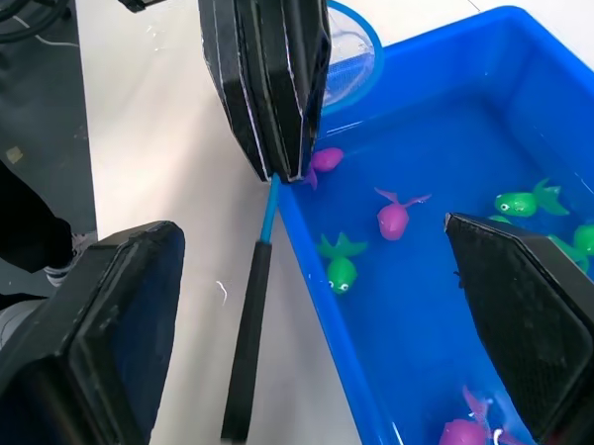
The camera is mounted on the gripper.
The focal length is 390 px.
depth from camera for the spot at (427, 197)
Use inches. 9.7 inches.
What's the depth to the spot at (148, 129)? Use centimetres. 35.0 centimetres.
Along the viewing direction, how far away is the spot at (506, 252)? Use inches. 2.9 inches.
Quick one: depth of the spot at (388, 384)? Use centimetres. 20.2 centimetres.
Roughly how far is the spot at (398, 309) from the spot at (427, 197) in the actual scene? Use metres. 0.075 metres.
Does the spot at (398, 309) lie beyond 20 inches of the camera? No.
